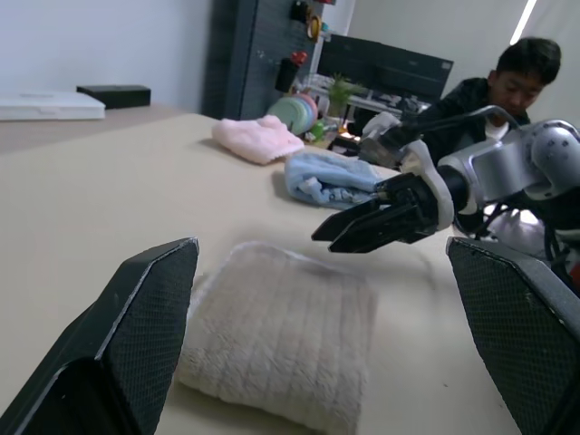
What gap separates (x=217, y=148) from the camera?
2.106ft

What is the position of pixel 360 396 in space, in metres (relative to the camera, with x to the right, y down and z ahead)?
(0.037, 0.093, 0.185)

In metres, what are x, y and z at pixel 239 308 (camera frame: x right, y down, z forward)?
(-0.032, 0.056, 0.223)

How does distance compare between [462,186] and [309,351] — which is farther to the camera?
[462,186]

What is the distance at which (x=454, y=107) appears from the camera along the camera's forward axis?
1206 millimetres

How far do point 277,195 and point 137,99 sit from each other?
47.3cm

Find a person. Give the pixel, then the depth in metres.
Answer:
(489,91), 1.155 metres

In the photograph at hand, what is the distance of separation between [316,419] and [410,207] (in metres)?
0.177

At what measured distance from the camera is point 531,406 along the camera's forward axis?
0.218ft

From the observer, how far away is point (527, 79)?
3.433 ft

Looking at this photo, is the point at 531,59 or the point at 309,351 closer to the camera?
the point at 309,351

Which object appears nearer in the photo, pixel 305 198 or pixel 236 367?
pixel 236 367

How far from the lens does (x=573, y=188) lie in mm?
311

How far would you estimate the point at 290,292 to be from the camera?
9.84 inches

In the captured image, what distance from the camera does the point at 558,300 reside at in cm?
6.4

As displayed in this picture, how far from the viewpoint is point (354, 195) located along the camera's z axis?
19.95 inches

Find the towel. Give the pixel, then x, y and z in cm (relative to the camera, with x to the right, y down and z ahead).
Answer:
[282, 336], at (-0.5, 6.8, 20.6)

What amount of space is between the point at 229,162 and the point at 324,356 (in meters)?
0.440

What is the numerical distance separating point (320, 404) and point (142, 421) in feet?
0.446
